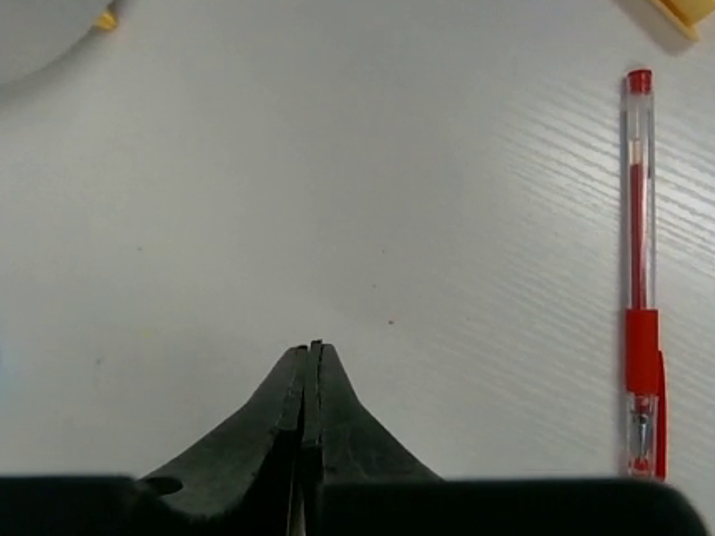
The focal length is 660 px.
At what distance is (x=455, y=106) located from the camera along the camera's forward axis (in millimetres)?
246

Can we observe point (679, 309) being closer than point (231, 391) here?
Yes

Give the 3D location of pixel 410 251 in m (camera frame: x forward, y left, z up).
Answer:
(0.247, -0.019, 0.006)

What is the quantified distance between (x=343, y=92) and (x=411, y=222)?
0.184 feet

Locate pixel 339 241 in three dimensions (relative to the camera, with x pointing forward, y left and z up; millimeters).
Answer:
(250, 7, 10)

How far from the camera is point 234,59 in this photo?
0.843ft

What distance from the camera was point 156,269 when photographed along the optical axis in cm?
26.0

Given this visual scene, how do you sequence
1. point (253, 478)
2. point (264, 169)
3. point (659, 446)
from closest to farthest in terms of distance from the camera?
1. point (253, 478)
2. point (659, 446)
3. point (264, 169)

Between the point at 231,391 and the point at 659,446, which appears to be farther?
the point at 231,391

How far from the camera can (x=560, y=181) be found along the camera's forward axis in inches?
9.47

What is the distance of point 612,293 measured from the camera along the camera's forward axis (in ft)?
0.780

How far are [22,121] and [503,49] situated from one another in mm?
195

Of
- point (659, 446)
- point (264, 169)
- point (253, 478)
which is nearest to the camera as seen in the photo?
point (253, 478)

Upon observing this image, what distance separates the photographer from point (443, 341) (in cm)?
24.5

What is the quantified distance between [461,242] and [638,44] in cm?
9.4

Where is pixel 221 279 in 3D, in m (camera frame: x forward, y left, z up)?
(0.256, 0.053, -0.005)

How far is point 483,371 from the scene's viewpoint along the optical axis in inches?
9.57

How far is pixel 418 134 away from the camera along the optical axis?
247mm

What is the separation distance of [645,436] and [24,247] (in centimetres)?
24.9

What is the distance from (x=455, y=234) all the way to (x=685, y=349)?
0.295ft

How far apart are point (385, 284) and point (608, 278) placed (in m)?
0.080

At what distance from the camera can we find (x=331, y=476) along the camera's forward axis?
0.076m
